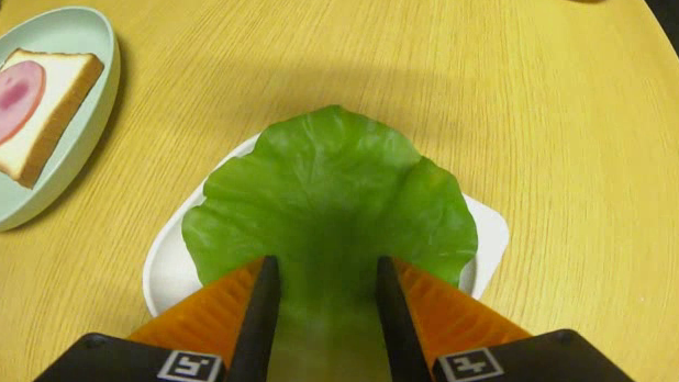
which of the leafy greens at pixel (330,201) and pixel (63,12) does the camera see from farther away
pixel (63,12)
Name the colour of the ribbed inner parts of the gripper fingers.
The ribbed inner parts of the gripper fingers are orange.
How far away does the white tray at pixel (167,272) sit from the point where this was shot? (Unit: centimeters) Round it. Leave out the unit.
15
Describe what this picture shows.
A two-fingered gripper is positioned over a green leaf on a white dish, with a slice of bread topped with a round pink slice on a pale green plate nearby, all on a wood-grain table.
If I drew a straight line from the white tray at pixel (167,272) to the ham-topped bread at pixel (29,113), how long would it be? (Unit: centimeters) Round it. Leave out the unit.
16
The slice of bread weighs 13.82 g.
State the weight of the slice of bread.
The slice of bread weighs 13.82 g.
